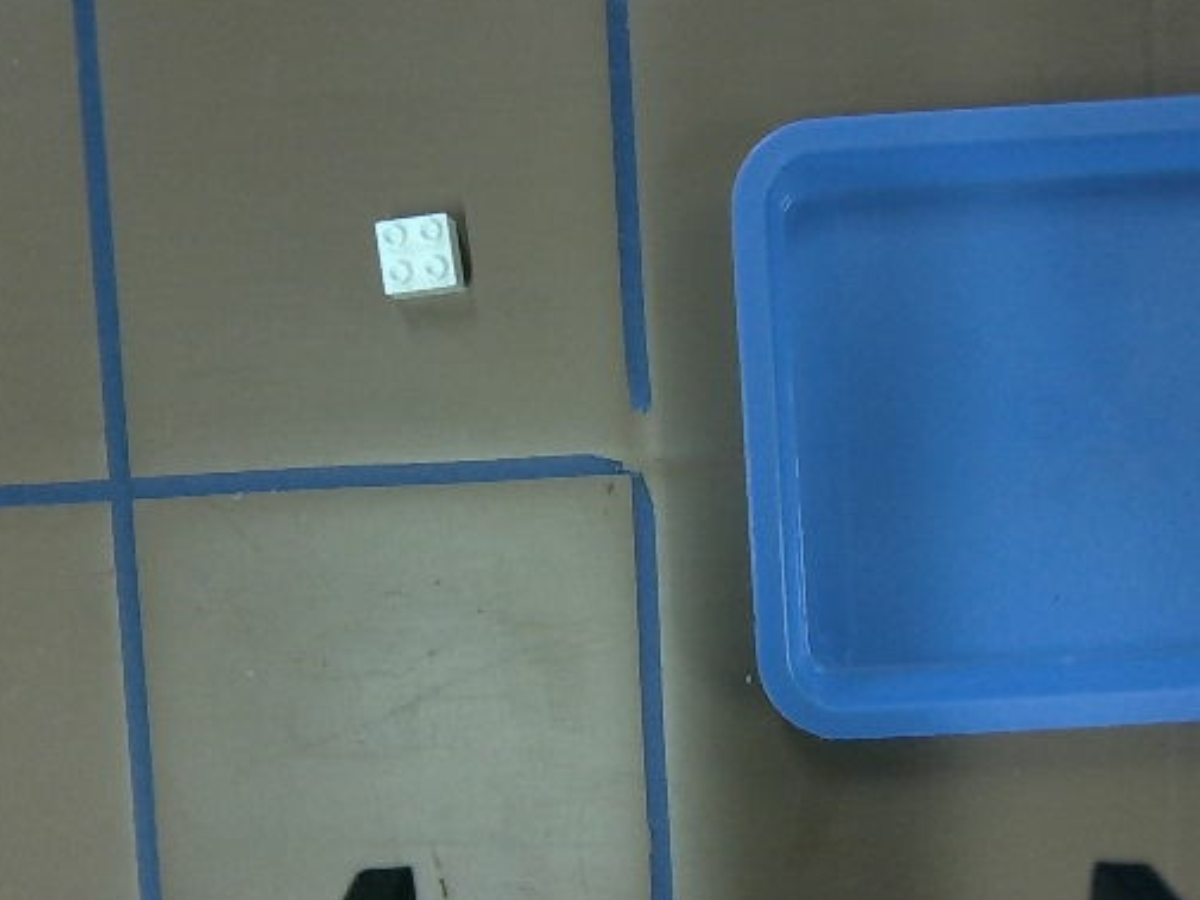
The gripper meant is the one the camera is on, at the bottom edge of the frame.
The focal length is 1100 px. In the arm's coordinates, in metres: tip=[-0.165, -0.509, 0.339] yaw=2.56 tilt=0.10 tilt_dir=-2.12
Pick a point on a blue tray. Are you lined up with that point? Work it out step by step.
Blue tray: pixel (1082, 359)
Where the gripper would land: (710, 597)
Error right in the image ≈ 0.169 m
Error up in the image ≈ 0.105 m
Image right, in the arm's axes = (cos(yaw), sin(yaw)) = (cos(2.56), sin(2.56)) = (-0.836, 0.549)
Image up, in the arm's axes = (-sin(yaw), cos(yaw)) = (-0.549, -0.836)
Move = error right · image right + error up · image up = 0.169 · (-0.836, 0.549) + 0.105 · (-0.549, -0.836) = (-0.199, 0.005) m
Target = tip + move = (-0.165, -0.509) + (-0.199, 0.005) = (-0.364, -0.504) m
Distance to move = √((-0.199)² + 0.005²) = 0.199 m
Lined up (within 0.02 m)? 0.199 ≥ 0.02, so no
